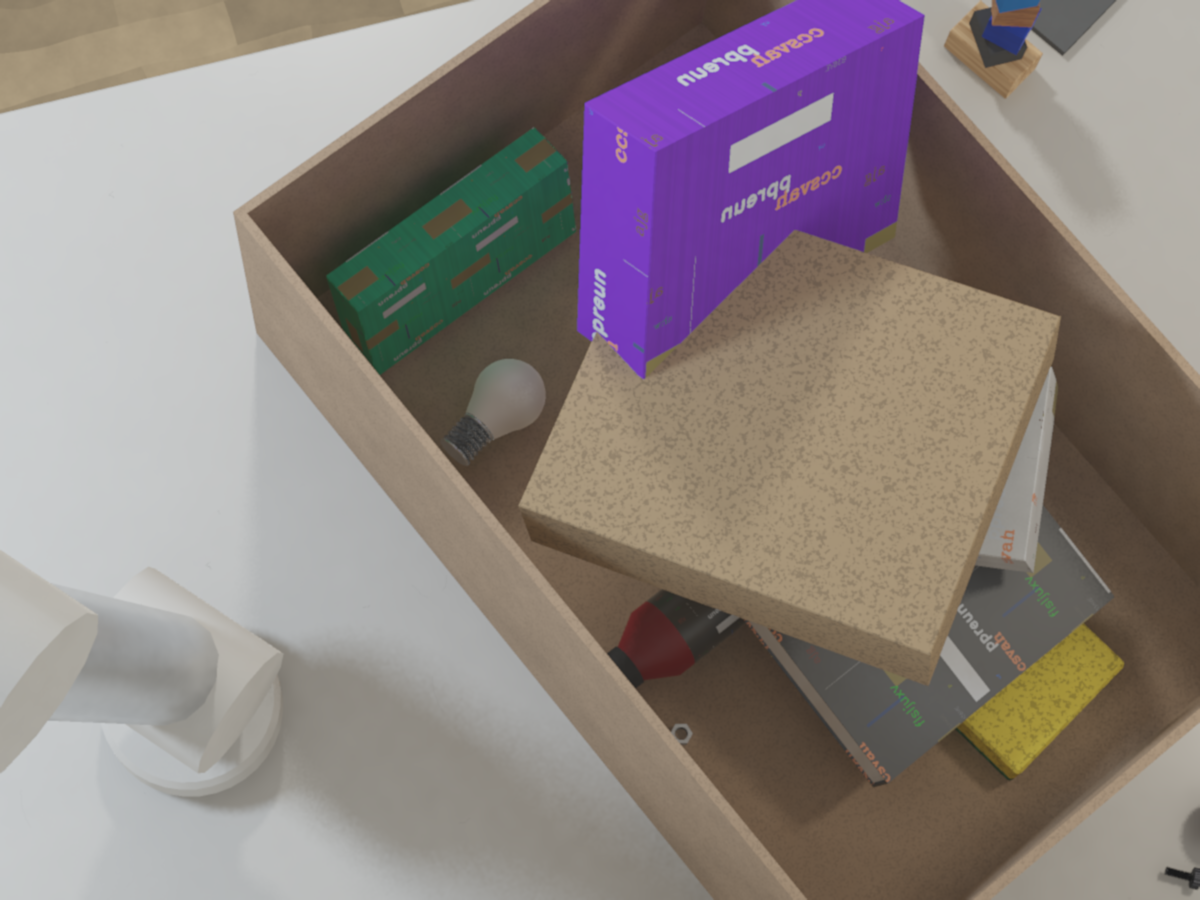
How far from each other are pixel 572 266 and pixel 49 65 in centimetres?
112.2

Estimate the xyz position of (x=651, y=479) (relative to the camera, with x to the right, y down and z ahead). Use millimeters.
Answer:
(30, 17, 1539)

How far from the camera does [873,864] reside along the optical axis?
1.704 meters

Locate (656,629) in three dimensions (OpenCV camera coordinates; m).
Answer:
(0.037, 0.116, 1.688)

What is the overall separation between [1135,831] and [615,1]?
64.8cm

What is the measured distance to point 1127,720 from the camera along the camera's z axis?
1.743m

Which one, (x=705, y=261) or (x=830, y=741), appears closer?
(x=705, y=261)

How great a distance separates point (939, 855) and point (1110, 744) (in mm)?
140

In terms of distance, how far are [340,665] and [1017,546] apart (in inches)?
17.87

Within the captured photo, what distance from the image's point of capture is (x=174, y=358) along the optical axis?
177.9 cm

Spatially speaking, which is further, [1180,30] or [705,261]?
[1180,30]

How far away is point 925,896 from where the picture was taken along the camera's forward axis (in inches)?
66.92

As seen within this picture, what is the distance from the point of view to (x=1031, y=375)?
1.541 metres

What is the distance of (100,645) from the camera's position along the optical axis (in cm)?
127.2

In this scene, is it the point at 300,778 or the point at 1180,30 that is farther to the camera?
the point at 1180,30

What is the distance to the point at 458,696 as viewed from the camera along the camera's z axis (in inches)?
67.82

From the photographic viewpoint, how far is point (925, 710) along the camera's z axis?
166.7 cm

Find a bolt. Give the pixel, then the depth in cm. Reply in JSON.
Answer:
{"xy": [1186, 876], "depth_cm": 170.7}
